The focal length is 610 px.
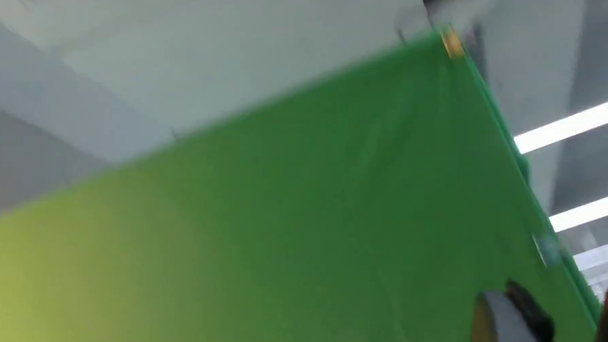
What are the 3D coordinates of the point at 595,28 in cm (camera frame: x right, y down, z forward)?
(147.0, -71.8, 306.0)

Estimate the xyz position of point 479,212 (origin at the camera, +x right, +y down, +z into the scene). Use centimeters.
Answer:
(17.9, 4.3, 62.2)

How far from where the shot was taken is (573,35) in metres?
3.050

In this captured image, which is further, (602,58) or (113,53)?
(602,58)

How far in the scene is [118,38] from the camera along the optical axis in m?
2.356

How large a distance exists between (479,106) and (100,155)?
283.3cm

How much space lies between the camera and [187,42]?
244.9 centimetres

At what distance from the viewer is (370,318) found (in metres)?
0.640

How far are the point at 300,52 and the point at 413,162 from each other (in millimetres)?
2050

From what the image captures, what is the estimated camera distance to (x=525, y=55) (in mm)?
3145

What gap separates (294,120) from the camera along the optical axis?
2.492 ft

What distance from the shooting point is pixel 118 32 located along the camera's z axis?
7.652 ft

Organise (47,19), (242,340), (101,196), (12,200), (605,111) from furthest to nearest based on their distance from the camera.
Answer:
(605,111) → (12,200) → (47,19) → (101,196) → (242,340)

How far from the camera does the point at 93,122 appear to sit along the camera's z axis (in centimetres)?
292.1

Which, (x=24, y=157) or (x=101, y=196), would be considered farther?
(x=24, y=157)

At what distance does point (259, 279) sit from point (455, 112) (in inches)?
11.56

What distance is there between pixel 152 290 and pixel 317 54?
6.642 feet

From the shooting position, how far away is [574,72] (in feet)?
11.216

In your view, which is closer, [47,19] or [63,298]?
[63,298]

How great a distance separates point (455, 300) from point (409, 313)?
49 mm

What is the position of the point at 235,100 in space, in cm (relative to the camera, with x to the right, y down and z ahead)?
(-31.7, -32.9, 288.0)

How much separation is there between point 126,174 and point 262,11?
1630mm

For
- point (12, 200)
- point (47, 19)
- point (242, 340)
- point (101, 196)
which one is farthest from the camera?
point (12, 200)
